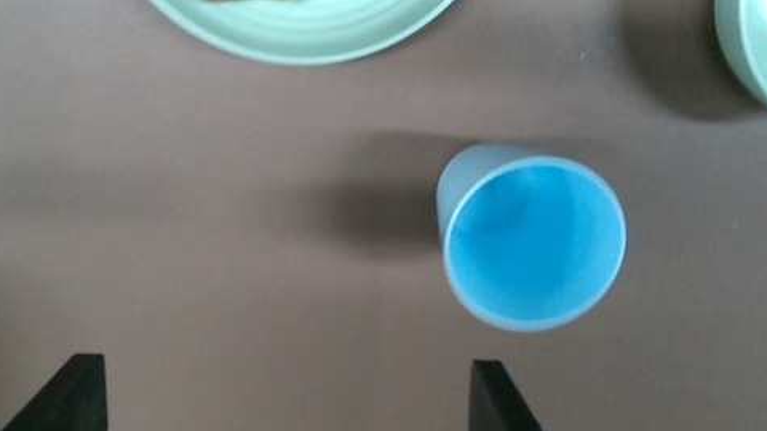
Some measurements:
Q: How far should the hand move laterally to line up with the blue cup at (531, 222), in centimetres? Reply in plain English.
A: The side offset from the fingertips to the blue cup at (531, 222) works out to 11.9cm right.
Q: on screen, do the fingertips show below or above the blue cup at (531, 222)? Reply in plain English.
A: In the photo, the fingertips are below the blue cup at (531, 222).
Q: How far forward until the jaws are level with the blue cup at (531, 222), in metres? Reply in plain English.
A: The forward distance from the fingertips along the gripper's pointing direction to the blue cup at (531, 222) is 0.168m.
